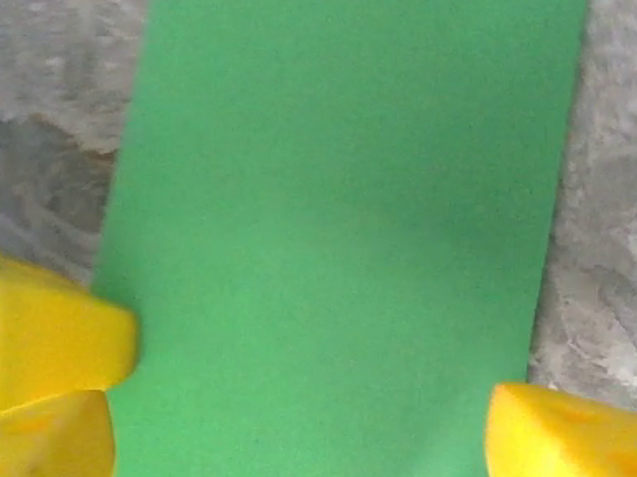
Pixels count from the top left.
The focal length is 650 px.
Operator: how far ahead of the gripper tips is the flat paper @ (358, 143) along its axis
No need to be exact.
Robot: 6 centimeters more.
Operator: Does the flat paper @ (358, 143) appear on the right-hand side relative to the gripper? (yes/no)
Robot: Yes.
